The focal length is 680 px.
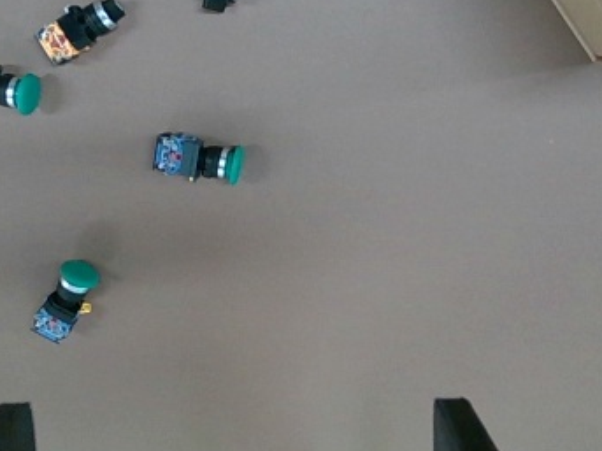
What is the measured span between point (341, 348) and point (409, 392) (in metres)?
0.09

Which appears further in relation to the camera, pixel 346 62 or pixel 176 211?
pixel 176 211

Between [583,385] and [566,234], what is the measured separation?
0.17 m

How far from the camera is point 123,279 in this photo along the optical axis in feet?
2.22

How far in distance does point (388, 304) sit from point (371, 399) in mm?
106

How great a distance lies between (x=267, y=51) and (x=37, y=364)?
39.6 centimetres

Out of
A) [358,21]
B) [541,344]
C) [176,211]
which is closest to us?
[358,21]

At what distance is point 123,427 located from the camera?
726 mm

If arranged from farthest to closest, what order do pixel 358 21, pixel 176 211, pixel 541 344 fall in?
pixel 541 344
pixel 176 211
pixel 358 21

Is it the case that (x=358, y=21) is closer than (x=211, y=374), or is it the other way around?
(x=358, y=21)

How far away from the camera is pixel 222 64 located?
613 mm

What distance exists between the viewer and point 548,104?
0.63 meters

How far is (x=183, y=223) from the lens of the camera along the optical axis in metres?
0.66

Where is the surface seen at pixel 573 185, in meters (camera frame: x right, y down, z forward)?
(0.258, -0.039, 0.651)

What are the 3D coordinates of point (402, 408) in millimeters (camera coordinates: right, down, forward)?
(104, 186, 721)

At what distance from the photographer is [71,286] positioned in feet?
2.11

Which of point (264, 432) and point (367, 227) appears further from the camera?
point (264, 432)

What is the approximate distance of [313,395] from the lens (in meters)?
0.72

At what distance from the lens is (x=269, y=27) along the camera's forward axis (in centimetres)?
60.3

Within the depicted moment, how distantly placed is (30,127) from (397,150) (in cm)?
34.7

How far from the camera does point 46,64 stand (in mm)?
611

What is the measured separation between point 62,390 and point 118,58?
34.9cm

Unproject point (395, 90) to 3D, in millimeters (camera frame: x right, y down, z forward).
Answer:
(87, -125, 622)
